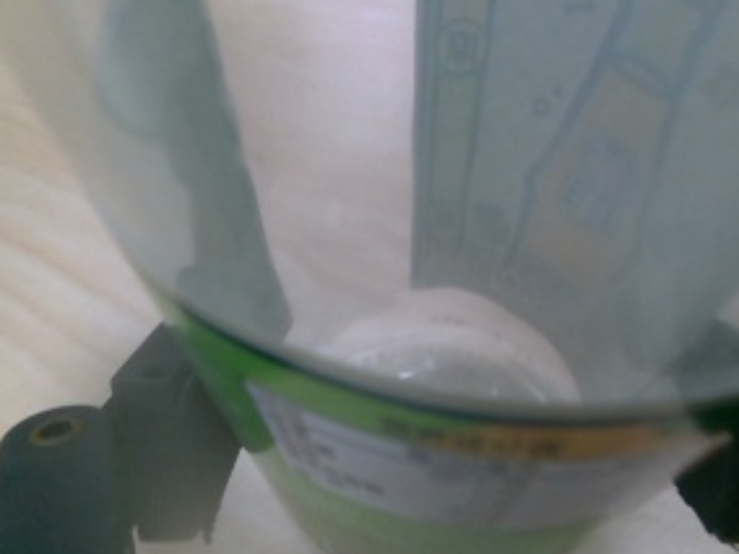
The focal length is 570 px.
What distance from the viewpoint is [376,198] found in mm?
183

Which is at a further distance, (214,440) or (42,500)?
(214,440)

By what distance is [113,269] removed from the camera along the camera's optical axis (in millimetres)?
178

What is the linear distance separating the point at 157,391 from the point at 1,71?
24.8cm

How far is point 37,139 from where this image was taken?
22.1cm

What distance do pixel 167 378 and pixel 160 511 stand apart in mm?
17

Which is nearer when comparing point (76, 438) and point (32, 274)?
point (76, 438)

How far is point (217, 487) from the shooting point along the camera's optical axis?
8.0cm

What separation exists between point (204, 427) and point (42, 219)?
15.3 centimetres

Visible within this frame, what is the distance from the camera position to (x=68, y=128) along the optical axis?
21.4 centimetres

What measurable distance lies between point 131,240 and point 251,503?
96 millimetres

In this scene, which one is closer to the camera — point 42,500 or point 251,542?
point 42,500

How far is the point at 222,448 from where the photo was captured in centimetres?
8.1

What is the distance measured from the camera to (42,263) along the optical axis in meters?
0.184

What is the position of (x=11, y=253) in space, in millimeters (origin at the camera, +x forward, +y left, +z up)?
(188, 118, 8)

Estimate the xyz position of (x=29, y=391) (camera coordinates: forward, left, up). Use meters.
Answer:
(0.157, 0.093, -0.032)

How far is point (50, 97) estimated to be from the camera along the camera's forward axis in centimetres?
22.5

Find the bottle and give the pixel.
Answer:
(459, 224)
